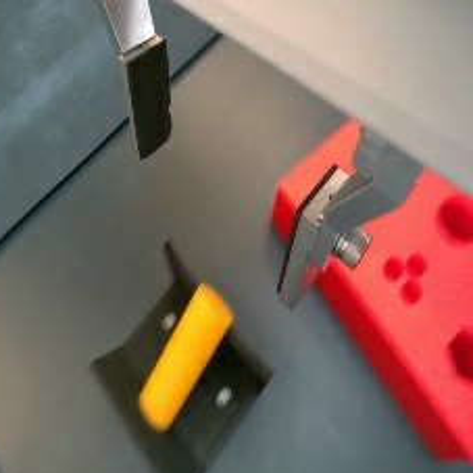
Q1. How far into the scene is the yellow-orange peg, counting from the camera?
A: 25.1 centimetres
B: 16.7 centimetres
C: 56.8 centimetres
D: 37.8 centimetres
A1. A

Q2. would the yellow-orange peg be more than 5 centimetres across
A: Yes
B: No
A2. B

